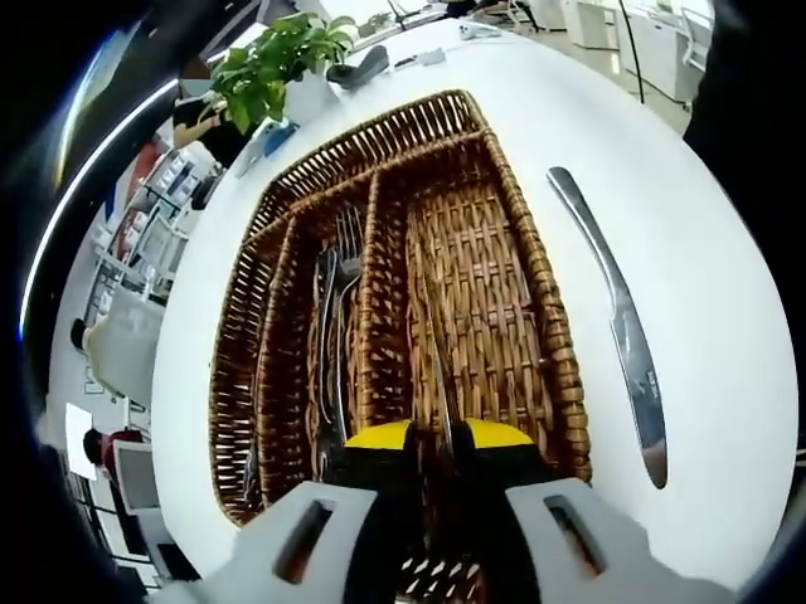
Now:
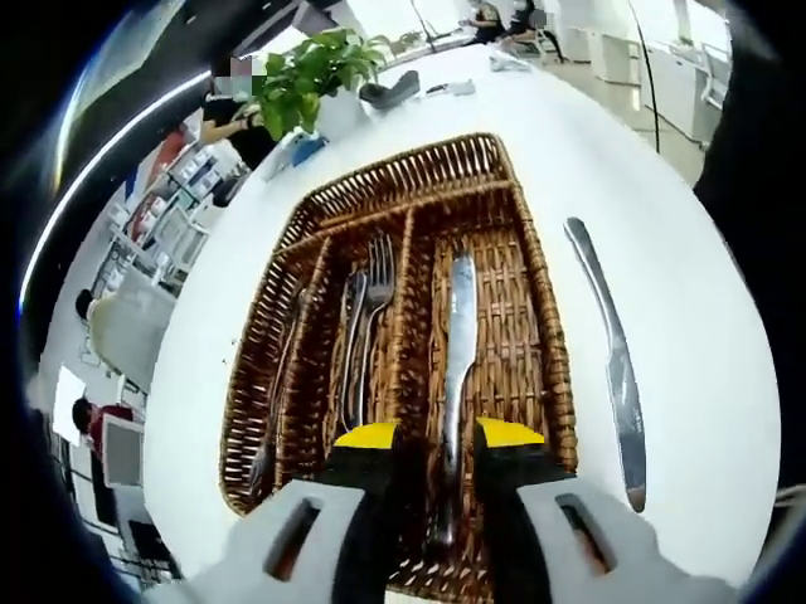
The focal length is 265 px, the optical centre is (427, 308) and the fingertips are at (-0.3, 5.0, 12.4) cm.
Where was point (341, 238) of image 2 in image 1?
[307, 216]
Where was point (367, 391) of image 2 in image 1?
[345, 377]
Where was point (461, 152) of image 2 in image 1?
[429, 113]
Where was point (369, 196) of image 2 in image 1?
[338, 172]
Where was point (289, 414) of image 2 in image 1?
[265, 412]
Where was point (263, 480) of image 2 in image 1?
[254, 485]
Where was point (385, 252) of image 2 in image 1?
[353, 223]
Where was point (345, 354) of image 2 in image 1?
[320, 339]
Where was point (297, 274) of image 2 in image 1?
[269, 262]
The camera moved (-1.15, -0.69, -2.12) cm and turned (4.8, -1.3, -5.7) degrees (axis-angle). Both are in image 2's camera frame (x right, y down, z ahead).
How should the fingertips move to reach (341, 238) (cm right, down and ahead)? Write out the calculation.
In image 1: (307, 216)
Lens distortion: too large to triangulate
Depth ~ 23.3 cm
Right of the camera ~ -8.0 cm
Down from the camera ~ -6.5 cm
Offset = (right, down, depth) - fingertips = (-8.0, -6.5, 23.3) - (-0.3, 5.0, 12.4) = (-7.7, -11.5, 10.9) cm
Between the fingers? no
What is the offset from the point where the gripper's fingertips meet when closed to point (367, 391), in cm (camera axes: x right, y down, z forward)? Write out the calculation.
In image 1: (345, 377)
Lens distortion: small
Corrected for the turn = (345, 377) rotated by (-4.8, 1.3, 5.7) degrees = (342, 392)
Shift in x = 342 - 367 = -25 px
Pixels from centre = 342 - 427 = -85 px
Depth = (focal length * move right - pixels from centre * move ahead) / shift = (265 * (-1.15) - (-85) * (-2.12)) / (-25) = (-304.75 - 180.2) / (-25) = -484.95 / (-25) = 19.4 cm
Right of the camera ~ -4.6 cm
Down from the camera ~ 6.5 cm
Offset = (right, down, depth) - fingertips = (-4.6, 6.5, 19.4) - (-0.3, 5.0, 12.4) = (-4.3, 1.5, 7.0) cm
Between the fingers? no
